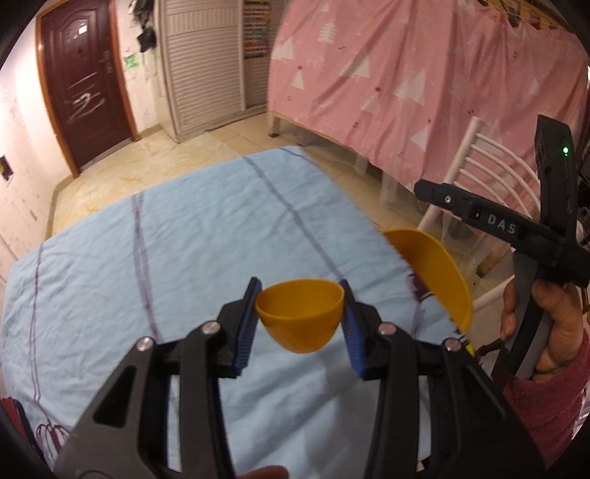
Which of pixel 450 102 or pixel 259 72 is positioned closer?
pixel 450 102

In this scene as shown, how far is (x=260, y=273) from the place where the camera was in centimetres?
19.2

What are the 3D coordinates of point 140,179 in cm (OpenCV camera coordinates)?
(-124.3, -42.1, 143.9)

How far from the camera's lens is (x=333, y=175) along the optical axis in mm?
1531

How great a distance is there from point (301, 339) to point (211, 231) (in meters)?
0.158

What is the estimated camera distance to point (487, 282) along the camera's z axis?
40.98 inches

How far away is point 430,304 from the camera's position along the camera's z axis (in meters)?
0.177

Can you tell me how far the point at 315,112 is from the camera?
139.5 centimetres

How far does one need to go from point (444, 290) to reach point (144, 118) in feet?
9.071

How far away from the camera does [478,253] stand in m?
1.115

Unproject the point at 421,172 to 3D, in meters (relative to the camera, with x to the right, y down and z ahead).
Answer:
(0.667, -0.328, 1.074)

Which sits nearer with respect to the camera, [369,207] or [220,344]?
[220,344]

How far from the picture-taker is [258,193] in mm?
255

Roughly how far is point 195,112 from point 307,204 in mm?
2044

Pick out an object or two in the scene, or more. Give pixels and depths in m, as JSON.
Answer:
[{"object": "pink curtained bed", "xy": [424, 85], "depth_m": 0.863}, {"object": "table", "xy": [192, 240], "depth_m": 0.208}, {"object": "small orange cup", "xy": [301, 320], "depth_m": 0.090}]

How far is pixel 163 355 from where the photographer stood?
6.4cm

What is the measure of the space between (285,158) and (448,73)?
44.03 inches

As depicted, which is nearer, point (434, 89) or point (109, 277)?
point (109, 277)
